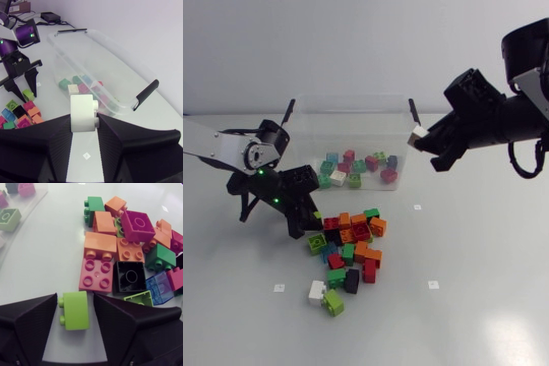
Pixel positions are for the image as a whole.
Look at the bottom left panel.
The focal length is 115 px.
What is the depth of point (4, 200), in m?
0.098
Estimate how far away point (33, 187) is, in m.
0.142
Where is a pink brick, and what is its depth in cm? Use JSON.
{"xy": [96, 274], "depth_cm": 10.8}
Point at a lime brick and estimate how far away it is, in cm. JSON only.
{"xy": [76, 311], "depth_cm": 8.5}
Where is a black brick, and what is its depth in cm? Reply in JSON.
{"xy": [129, 277], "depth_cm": 10.9}
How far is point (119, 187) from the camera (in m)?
0.196
